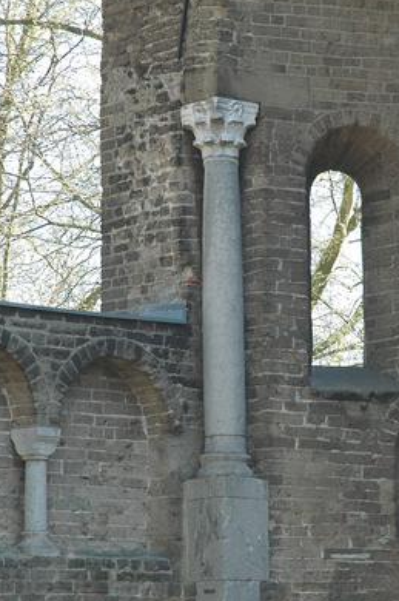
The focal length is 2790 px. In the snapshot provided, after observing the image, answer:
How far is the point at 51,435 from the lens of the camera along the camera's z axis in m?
20.0

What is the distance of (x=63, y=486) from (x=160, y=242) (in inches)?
82.7

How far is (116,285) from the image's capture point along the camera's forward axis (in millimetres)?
21373

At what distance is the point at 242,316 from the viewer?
2073 cm

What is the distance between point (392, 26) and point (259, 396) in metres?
3.23

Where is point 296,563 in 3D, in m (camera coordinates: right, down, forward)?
(0.72, 1.94, 20.49)

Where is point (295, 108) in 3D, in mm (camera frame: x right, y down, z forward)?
(728, -1461, 21245)

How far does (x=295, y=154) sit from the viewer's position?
833 inches

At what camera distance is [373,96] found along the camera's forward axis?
21584mm

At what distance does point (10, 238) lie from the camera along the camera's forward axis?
26865 millimetres

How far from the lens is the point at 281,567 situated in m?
20.4

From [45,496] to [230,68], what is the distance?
3.60m

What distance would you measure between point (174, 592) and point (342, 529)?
136cm

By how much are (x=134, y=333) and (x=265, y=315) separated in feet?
3.33

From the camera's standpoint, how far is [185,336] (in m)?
20.8

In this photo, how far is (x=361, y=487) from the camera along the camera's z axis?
20872 mm

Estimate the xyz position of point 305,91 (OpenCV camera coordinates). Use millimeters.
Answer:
(813, -1596, 21325)

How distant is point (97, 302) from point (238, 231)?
265 inches
